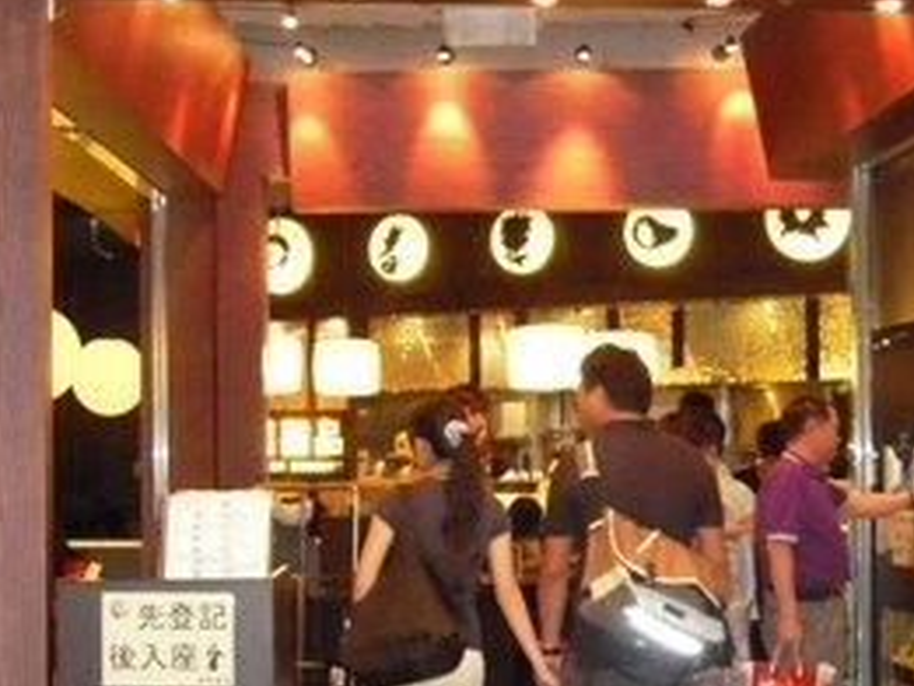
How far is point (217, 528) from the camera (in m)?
2.995
